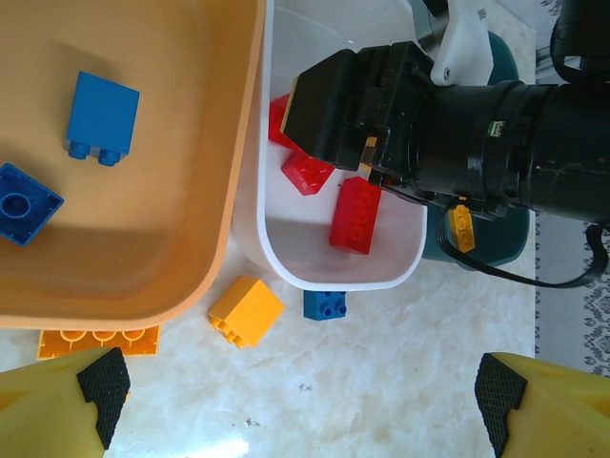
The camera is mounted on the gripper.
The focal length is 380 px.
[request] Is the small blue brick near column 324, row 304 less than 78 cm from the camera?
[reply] Yes
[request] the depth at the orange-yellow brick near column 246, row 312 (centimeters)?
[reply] 25.9 cm.
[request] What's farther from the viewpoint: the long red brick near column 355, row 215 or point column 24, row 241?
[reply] The farther one is the long red brick near column 355, row 215.
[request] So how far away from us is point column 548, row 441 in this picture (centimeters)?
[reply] I'd say 6.9 cm.
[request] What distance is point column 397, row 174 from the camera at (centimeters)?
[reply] Approximately 18.8 cm.
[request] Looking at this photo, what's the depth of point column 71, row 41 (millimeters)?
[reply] Point column 71, row 41 sits about 227 mm away.
